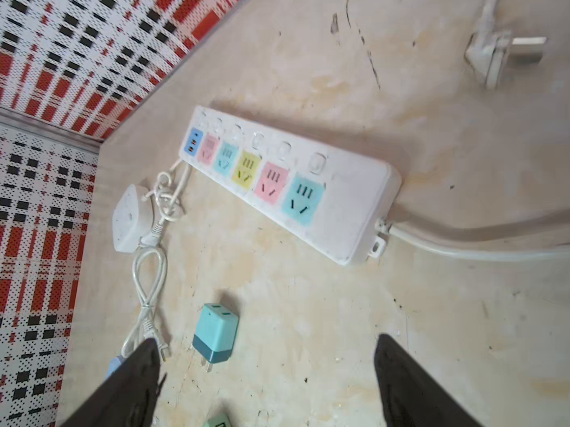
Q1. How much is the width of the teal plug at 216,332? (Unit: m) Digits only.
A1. 0.044

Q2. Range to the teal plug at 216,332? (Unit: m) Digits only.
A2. 0.277

